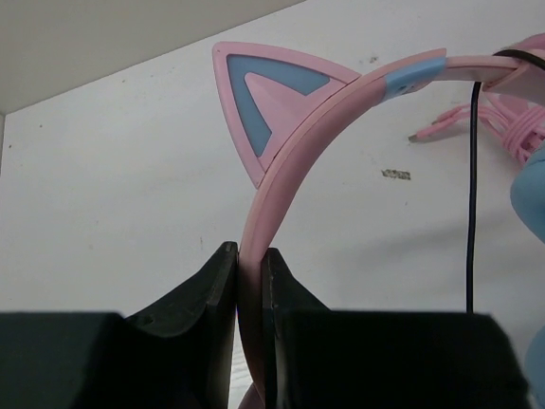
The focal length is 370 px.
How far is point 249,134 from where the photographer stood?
0.426 feet

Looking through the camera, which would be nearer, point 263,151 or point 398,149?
point 263,151

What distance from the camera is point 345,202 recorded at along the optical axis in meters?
0.42

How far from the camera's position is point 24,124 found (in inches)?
23.18

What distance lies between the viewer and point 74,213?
501 mm

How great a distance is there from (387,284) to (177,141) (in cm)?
32.4

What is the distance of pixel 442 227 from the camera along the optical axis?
1.276 feet

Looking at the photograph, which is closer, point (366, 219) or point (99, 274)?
point (366, 219)

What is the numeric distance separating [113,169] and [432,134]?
16.36 inches

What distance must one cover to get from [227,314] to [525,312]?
346 mm

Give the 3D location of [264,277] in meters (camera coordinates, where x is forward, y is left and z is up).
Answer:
(0.110, 0.002, -0.022)

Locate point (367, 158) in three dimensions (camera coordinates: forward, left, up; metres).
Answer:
(0.436, -0.110, 0.053)

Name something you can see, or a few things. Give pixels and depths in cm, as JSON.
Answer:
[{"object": "pink headband", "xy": [341, 104], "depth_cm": 12.3}, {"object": "cat ear", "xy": [265, 100], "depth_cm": 13.0}]

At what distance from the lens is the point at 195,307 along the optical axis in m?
0.08

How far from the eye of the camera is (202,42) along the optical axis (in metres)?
0.57

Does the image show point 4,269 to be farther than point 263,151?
Yes

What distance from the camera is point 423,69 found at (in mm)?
125

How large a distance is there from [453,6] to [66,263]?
1.985 ft
